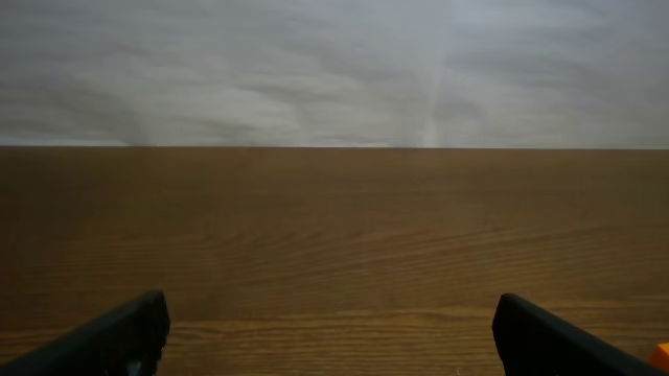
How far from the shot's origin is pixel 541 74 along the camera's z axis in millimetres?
616

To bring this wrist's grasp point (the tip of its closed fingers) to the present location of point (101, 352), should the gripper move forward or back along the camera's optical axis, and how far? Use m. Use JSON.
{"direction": "back", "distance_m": 0.024}

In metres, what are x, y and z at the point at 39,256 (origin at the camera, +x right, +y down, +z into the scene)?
(-0.309, 0.072, 0.360)

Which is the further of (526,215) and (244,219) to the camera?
(526,215)

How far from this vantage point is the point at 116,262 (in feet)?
1.17

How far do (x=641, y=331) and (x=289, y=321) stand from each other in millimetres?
322

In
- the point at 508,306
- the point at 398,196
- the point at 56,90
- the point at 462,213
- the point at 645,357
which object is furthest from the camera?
the point at 56,90

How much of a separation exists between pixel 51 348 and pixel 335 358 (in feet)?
0.79

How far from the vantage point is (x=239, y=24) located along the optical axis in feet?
1.75

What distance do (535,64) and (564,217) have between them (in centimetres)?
30.0

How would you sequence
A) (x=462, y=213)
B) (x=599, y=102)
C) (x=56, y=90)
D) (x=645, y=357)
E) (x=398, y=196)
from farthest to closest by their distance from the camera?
(x=599, y=102), (x=56, y=90), (x=398, y=196), (x=462, y=213), (x=645, y=357)

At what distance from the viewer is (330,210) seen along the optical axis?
1.512 feet

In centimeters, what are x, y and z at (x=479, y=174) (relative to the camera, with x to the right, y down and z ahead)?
(25.9, -2.4, 57.6)

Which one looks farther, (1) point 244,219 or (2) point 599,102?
(2) point 599,102

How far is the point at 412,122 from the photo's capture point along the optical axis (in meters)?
0.64

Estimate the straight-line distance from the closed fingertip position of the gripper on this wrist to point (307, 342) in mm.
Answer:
211

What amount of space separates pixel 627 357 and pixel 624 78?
2.624 ft

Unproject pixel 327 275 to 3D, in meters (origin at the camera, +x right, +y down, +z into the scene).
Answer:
(0.001, 0.090, 0.354)

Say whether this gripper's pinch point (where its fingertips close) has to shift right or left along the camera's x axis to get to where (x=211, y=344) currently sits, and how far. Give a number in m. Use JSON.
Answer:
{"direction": "left", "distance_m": 0.096}

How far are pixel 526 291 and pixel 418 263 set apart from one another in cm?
11.0

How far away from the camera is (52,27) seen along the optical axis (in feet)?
1.68

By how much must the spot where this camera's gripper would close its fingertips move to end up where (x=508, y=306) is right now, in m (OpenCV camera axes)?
(0.047, -0.005, -0.008)

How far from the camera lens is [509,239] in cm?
42.2

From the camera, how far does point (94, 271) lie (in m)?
0.34

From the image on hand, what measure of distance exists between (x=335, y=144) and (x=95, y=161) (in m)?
0.41

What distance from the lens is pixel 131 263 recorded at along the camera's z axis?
35.6 cm
